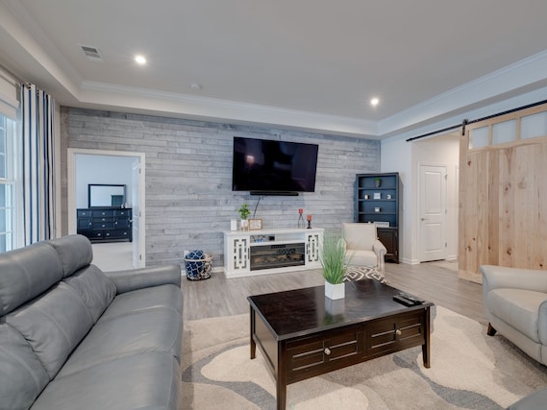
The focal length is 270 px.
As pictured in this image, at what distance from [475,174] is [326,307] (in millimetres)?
3507

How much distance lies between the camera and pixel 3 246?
287 centimetres

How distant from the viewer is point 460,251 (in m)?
4.04

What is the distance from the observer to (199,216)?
453 cm

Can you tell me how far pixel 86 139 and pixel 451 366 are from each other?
497cm

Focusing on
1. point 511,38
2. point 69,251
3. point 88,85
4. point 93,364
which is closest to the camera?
point 93,364

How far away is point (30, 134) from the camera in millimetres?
2889

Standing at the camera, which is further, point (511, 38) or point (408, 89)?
point (408, 89)

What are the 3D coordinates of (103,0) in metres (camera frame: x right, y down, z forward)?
(-1.33, -1.61, 2.18)

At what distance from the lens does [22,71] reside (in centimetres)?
284

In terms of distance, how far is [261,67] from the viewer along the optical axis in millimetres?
3175

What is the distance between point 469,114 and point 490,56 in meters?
1.29

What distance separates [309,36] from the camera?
2558mm

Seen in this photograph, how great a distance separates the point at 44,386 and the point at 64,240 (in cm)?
109

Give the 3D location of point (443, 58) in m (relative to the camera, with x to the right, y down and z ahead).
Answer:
(1.89, -1.63, 2.88)

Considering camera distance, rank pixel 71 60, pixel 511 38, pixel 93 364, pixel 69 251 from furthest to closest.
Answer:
pixel 71 60 > pixel 511 38 > pixel 69 251 > pixel 93 364

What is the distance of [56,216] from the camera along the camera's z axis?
350 cm

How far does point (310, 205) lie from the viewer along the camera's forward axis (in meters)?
5.21

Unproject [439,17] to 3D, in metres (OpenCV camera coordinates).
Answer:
(1.44, -1.62, 2.25)

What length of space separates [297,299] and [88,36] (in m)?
3.10

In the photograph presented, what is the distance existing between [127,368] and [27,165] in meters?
2.75

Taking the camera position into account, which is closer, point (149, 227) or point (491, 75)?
point (491, 75)

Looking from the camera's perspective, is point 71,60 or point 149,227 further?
point 149,227
